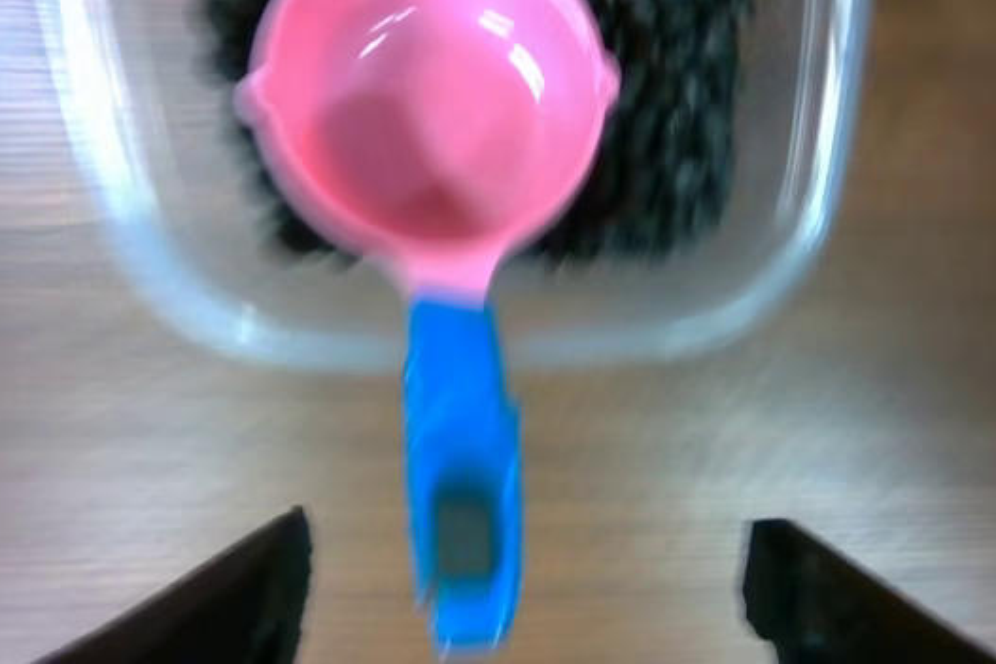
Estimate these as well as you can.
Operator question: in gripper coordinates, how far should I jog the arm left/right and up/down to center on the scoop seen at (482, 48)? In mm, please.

left: 13 mm and up: 70 mm

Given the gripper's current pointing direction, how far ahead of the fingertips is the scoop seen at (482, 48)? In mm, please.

85 mm

